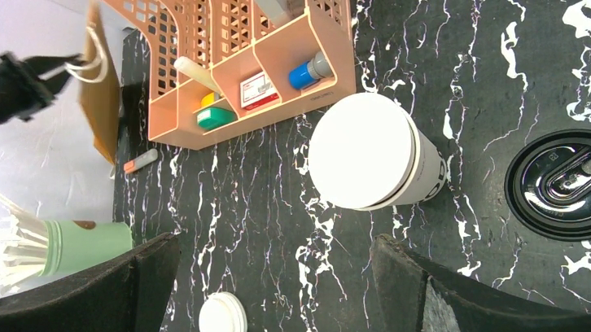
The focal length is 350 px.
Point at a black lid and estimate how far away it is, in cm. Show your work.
Position in the image: (570, 174)
Opposite edges: (570, 129), (570, 240)
Span in pixels = 240 − 129 = 111 px
Real span ≈ 8.8 cm
Distance = focal length × real span / span in pixels = 350 × 8.8 / 111 = 27.7 cm
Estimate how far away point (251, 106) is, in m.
0.486
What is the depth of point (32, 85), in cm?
48.3
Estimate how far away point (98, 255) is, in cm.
70.8
